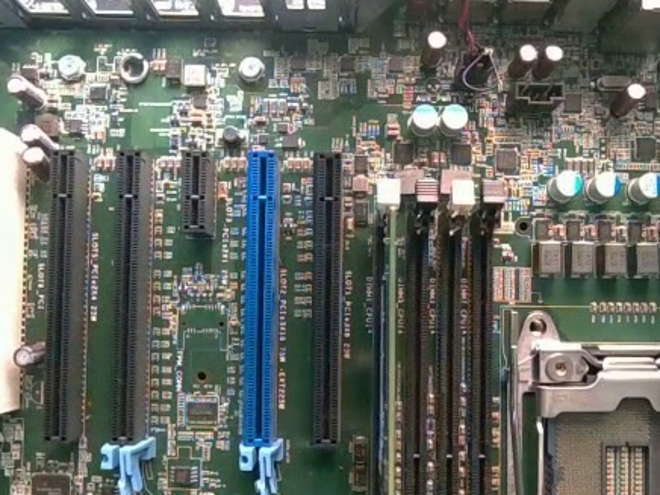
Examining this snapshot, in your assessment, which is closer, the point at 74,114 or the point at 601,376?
the point at 601,376

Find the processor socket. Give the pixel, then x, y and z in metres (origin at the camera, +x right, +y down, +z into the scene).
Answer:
[627, 457], at (0.095, 0.067, 0.180)

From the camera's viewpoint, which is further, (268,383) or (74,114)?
(74,114)

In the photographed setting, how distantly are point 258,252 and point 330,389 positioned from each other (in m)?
0.048

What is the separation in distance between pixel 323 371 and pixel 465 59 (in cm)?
10.5

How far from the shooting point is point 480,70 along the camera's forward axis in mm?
184

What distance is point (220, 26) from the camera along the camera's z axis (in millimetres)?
202

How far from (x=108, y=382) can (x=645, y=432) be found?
0.173 metres

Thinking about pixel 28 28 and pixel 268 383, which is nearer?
pixel 268 383

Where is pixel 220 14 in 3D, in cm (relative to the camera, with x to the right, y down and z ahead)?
(-3.4, -7.3, 19.6)

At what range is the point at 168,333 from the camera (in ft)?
0.631

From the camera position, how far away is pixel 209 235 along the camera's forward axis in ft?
0.622

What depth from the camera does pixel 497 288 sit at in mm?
190

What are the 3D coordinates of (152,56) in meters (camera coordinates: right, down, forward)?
(-0.058, -0.062, 0.203)

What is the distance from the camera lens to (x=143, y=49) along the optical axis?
0.669 feet

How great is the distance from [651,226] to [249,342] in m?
0.135

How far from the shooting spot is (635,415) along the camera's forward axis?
0.592 feet

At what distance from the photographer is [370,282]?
0.192 m
